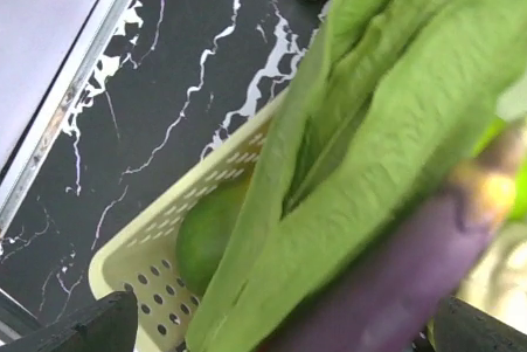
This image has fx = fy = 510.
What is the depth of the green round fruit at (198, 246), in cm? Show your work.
Real span ≈ 6.4 cm
Opposite edges: (185, 284), (224, 179)
Apparent span = √((224 − 185)² + (284 − 179)²) = 112 px
Distance = focal length × real span ÷ apparent span = 510 × 6.4 ÷ 112 = 29.1 cm
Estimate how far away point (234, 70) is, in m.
0.31
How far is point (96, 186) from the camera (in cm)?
34.3
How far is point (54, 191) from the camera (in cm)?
34.9
